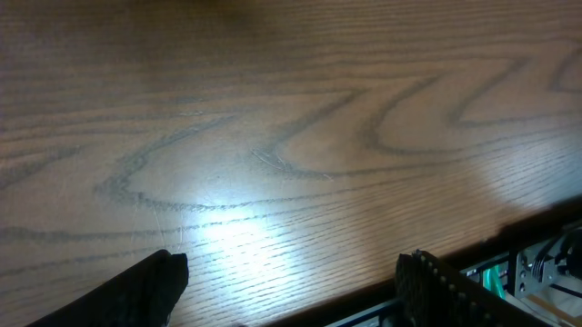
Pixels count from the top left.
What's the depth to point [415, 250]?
The distance from the camera to point [415, 250] is 316 millimeters.

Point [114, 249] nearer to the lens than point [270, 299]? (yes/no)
yes

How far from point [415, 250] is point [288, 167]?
The distance of point [288, 167] from point [415, 250] is about 175 millimeters.

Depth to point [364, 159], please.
Point [364, 159] appears at a camera distance of 271 millimeters.

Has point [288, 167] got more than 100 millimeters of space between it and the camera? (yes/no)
yes

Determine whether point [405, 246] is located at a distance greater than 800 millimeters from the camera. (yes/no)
no

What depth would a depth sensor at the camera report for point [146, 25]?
The camera depth at point [146, 25] is 195 millimeters.

